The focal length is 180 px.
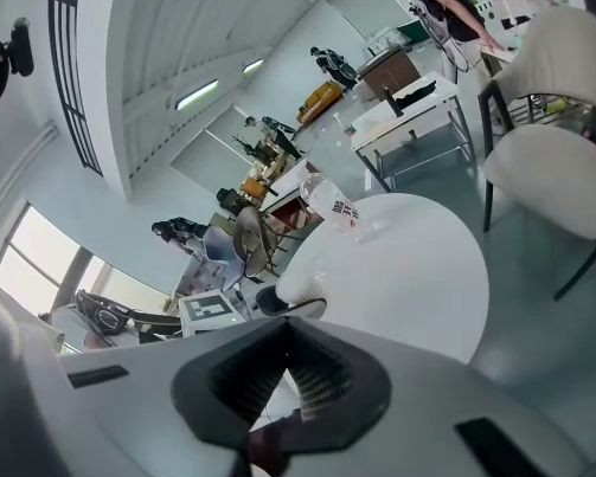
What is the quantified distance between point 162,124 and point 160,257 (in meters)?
2.681

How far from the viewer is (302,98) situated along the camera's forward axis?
506.4cm

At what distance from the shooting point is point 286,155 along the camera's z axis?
4744mm

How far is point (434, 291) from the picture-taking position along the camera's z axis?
244 millimetres

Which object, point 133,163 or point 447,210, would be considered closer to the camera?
point 447,210

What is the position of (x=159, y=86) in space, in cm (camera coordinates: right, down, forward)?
(-198.5, -217.0, 164.0)

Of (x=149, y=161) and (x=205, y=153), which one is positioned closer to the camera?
(x=149, y=161)

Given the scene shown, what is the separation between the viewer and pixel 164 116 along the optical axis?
243.5 centimetres

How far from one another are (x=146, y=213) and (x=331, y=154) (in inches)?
150.63

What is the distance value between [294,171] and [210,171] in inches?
130.95

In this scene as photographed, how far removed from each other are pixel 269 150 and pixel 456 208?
4875mm

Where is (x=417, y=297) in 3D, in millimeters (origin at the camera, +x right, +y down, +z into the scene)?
(198, 99, 260)

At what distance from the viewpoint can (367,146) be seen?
100.3cm

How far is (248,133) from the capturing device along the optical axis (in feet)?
15.604

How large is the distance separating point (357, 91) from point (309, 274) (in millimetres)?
4265

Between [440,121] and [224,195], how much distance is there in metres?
4.051

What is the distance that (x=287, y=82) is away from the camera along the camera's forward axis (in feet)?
14.846

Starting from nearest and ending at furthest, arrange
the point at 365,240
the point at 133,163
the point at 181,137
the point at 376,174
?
the point at 365,240 → the point at 376,174 → the point at 133,163 → the point at 181,137

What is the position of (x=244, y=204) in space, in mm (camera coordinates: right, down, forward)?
(-1266, -814, 4078)

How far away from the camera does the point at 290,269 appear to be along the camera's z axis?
0.559 metres

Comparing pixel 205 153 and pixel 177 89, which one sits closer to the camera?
pixel 177 89

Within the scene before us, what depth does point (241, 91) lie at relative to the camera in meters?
4.560

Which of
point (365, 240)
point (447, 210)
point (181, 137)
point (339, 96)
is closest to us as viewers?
point (447, 210)
